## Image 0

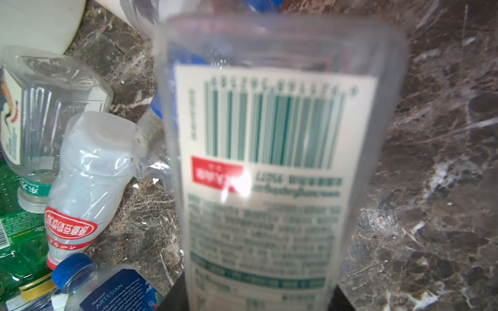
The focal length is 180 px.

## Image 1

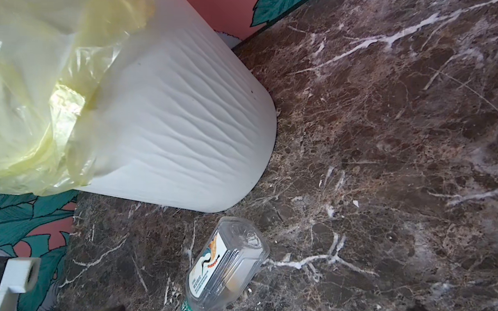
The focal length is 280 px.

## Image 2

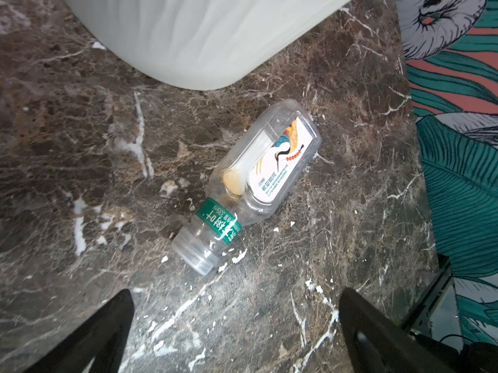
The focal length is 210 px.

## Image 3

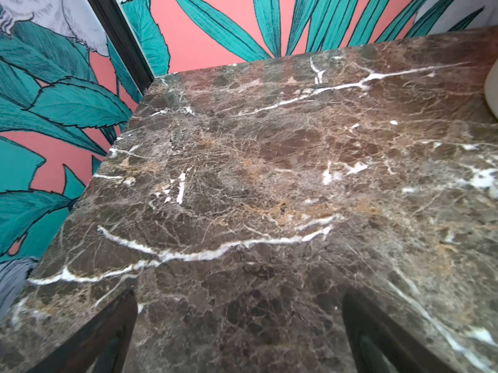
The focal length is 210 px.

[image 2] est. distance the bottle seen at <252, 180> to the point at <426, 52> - 66.0 centimeters
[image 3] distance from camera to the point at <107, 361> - 7.8 centimeters
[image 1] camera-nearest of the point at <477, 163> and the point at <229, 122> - the point at <477, 163>
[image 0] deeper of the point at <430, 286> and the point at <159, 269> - the point at <159, 269>
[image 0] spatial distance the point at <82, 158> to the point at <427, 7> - 25.7 centimeters
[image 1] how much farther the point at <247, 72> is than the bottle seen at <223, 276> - 7.0 centimeters
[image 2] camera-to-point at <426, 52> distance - 54.8 centimeters
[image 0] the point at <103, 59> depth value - 20.3 centimeters
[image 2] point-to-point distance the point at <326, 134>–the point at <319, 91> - 6.1 centimeters
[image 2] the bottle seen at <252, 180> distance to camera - 17.0 centimeters
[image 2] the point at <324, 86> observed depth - 33.2 centimeters
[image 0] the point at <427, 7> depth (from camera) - 12.1 centimeters
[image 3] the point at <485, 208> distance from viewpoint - 16.5 centimeters
